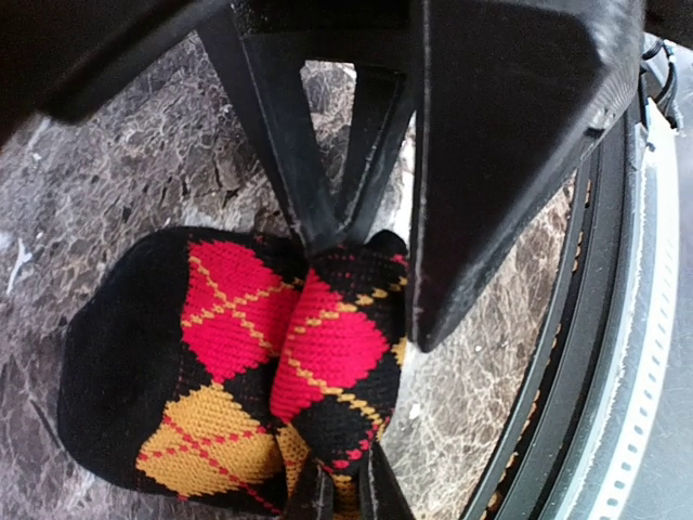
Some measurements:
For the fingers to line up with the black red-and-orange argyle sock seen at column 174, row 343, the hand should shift 4 cm left.
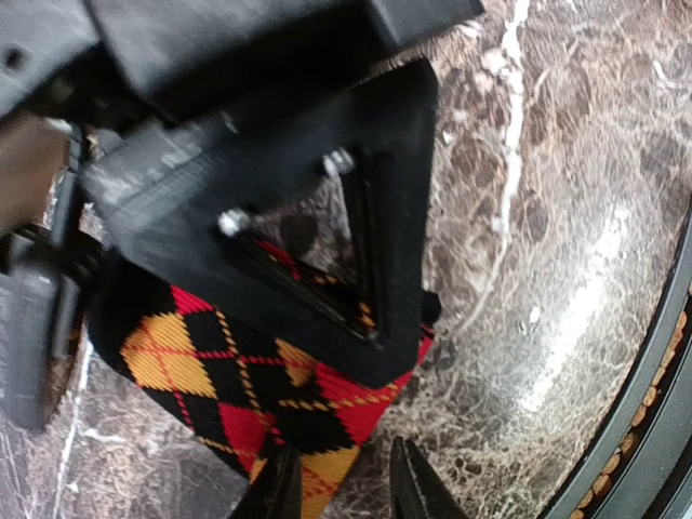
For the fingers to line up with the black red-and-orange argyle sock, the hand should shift 3 cm left.
